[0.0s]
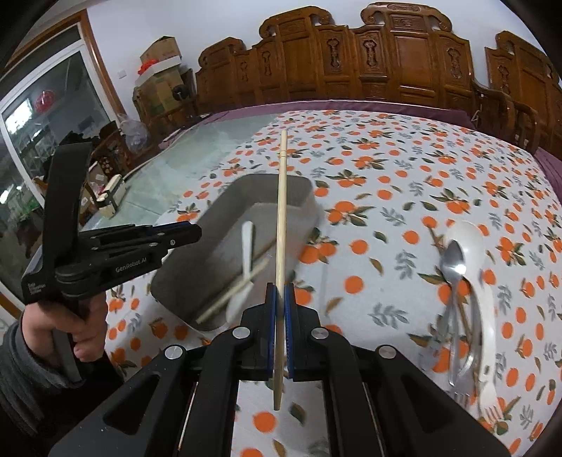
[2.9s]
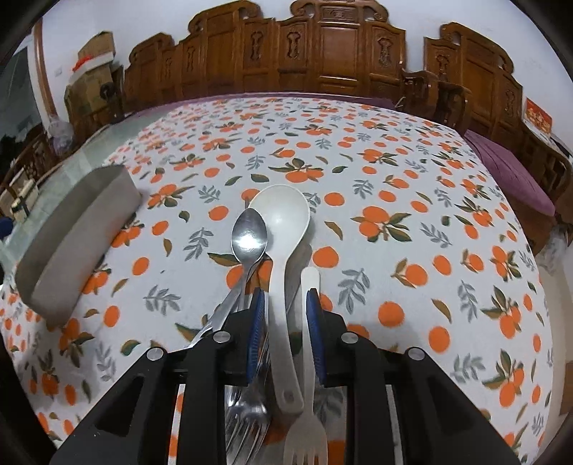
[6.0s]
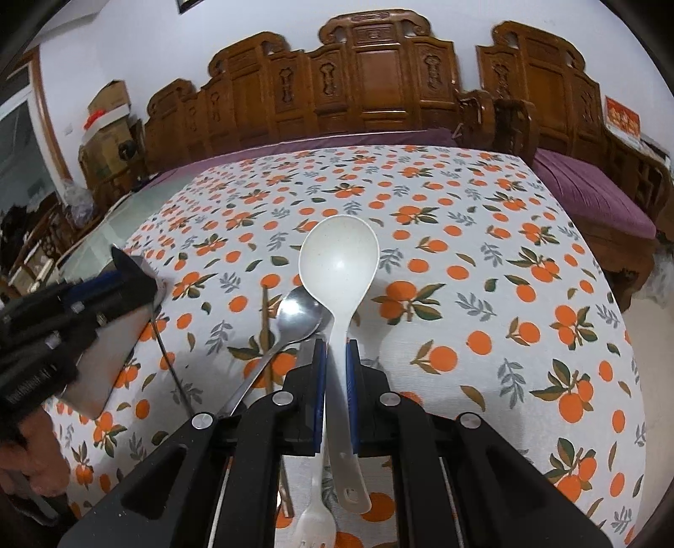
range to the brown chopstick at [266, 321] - 22.5 centimeters
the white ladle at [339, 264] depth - 16.2 centimeters
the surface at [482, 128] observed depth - 46.6 centimeters
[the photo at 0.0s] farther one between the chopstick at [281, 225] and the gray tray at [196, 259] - the gray tray
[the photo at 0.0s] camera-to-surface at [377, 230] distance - 24.4 centimeters
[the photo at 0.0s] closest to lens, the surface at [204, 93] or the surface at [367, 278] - the surface at [367, 278]
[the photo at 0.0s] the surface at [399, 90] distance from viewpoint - 82.6 centimeters
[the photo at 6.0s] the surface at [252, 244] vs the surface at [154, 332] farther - the surface at [252, 244]
